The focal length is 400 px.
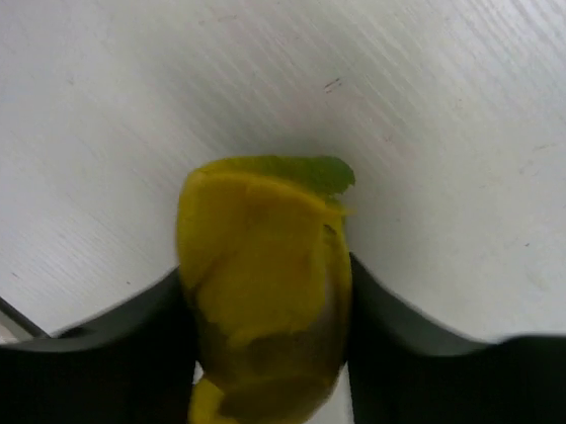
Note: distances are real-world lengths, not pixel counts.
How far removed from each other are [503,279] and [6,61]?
202 mm

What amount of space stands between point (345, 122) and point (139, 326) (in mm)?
89

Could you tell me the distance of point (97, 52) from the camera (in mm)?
140

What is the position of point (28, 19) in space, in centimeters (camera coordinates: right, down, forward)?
(-8.9, -6.8, 14.1)

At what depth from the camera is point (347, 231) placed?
147 millimetres

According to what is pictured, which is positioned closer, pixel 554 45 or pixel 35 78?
pixel 554 45

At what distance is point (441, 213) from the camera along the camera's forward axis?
0.137 meters

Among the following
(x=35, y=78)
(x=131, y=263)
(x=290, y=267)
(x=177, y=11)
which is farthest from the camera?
(x=131, y=263)

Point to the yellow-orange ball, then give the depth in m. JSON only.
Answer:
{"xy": [263, 301], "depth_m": 0.095}

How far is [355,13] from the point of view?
0.117 metres

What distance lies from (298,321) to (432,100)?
7.9cm

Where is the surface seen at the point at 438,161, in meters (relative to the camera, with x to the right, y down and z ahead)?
(0.052, -0.017, 0.129)

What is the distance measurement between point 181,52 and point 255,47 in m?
0.026

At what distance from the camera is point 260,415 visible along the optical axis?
3.85 inches

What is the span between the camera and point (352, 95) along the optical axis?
0.127 m

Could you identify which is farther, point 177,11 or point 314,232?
point 177,11

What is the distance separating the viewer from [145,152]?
15.3cm

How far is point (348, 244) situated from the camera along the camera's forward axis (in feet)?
0.491
